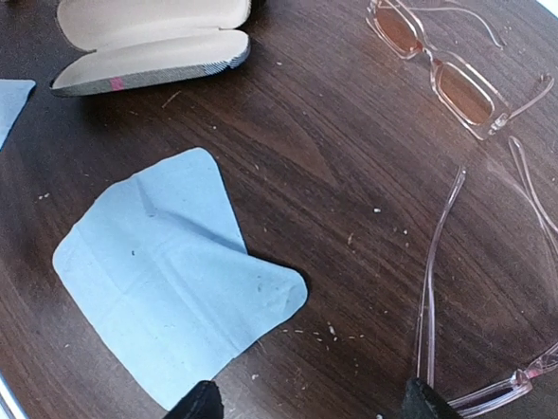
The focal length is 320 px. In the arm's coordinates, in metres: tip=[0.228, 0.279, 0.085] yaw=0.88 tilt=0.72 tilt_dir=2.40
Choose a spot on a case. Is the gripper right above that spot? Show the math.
Case: at (142, 43)
Going straight down, the gripper lands at: (304, 367)
Gap right in the image ≈ -0.128 m
Gap up in the image ≈ 0.227 m
Image right, in the arm's axes = (cos(yaw), sin(yaw)) = (cos(0.88), sin(0.88)) = (0.637, 0.771)
Image up, in the arm's axes = (-sin(yaw), cos(yaw)) = (-0.771, 0.637)
Move = gap right × image right + gap up × image up = -0.128 × (0.637, 0.771) + 0.227 × (-0.771, 0.637) = (-0.257, 0.046) m
Target = tip + move = (0.228, 0.279) + (-0.257, 0.046) = (-0.029, 0.325) m
Length of the move = √((-0.257)² + 0.046²) = 0.261 m
Lined up (within 0.02 m)? 0.261 ≥ 0.02, so no
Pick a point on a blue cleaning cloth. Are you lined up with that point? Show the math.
Blue cleaning cloth: at (154, 264)
Going straight down, the gripper lands at: (304, 367)
Gap right in the image ≈ -0.088 m
Gap up in the image ≈ 0.056 m
Image right, in the arm's axes = (cos(yaw), sin(yaw)) = (cos(0.88), sin(0.88)) = (0.637, 0.771)
Image up, in the arm's axes = (-sin(yaw), cos(yaw)) = (-0.771, 0.637)
Move = gap right × image right + gap up × image up = -0.088 × (0.637, 0.771) + 0.056 × (-0.771, 0.637) = (-0.099, -0.032) m
Target = tip + move = (0.228, 0.279) + (-0.099, -0.032) = (0.129, 0.247) m
Length of the move = √((-0.099)² + (-0.032)²) = 0.104 m
Lined up (within 0.02 m)? 0.104 ≥ 0.02, so no
